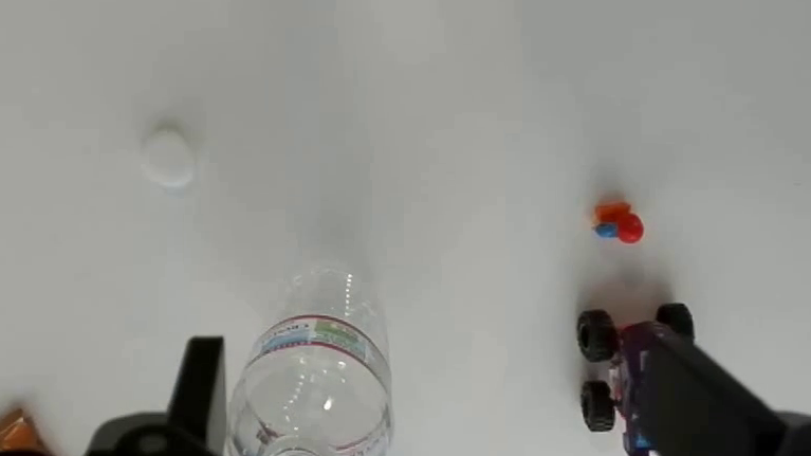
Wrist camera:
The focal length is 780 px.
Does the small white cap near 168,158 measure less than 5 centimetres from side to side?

Yep

